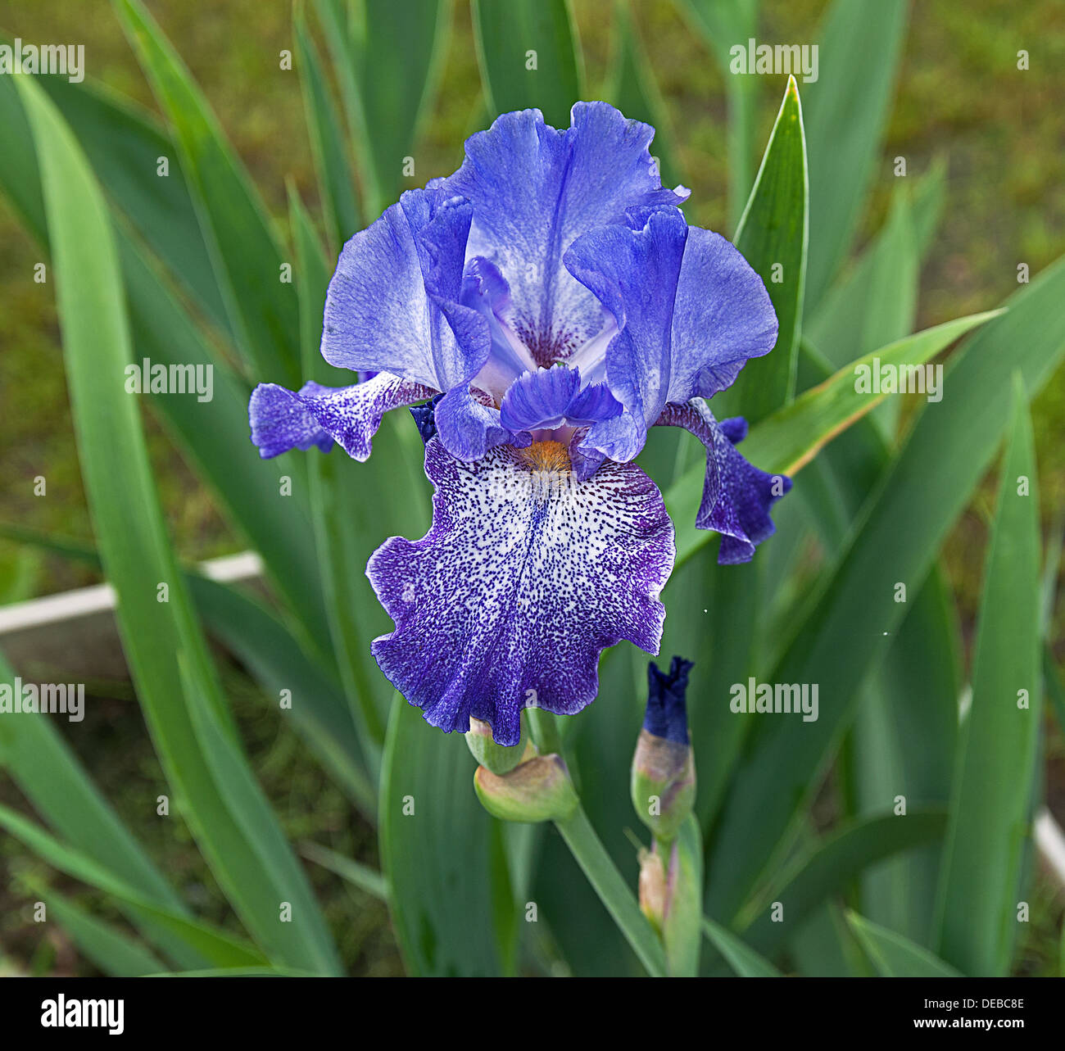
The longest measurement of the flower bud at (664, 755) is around 4.3 centimetres.
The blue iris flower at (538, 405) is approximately 13.3 centimetres in width.
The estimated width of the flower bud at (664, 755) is 1.4 centimetres.
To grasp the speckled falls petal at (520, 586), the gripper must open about 6.6 centimetres.
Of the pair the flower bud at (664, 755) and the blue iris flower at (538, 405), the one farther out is the flower bud.
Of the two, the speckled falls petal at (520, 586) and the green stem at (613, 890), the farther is the green stem.
